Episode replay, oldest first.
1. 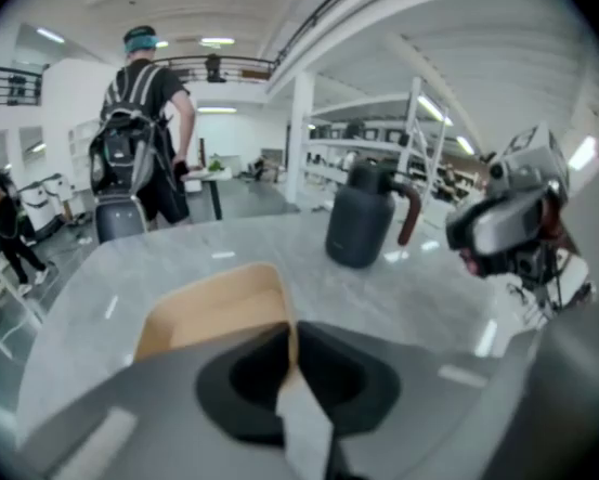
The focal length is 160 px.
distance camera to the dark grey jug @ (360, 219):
29.5 centimetres
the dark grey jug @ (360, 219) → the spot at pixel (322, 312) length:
17.9 centimetres
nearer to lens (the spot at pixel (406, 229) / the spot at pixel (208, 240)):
the spot at pixel (406, 229)
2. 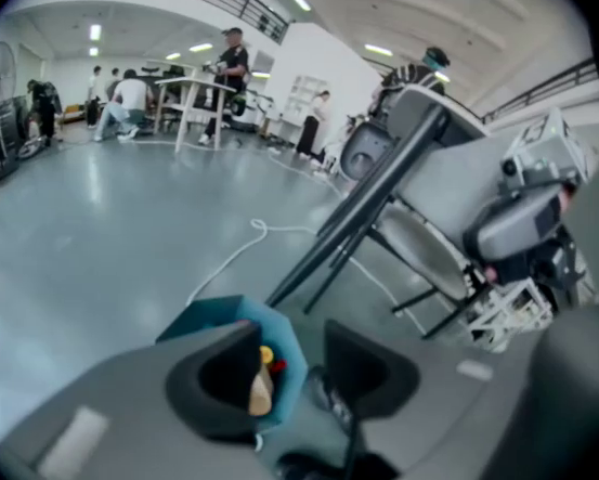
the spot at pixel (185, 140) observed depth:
165.0 centimetres
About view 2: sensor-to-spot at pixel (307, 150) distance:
324.6 centimetres
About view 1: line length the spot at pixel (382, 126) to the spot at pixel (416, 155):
41.2 centimetres
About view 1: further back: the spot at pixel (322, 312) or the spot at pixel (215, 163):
the spot at pixel (215, 163)
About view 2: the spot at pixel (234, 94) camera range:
167.8 centimetres
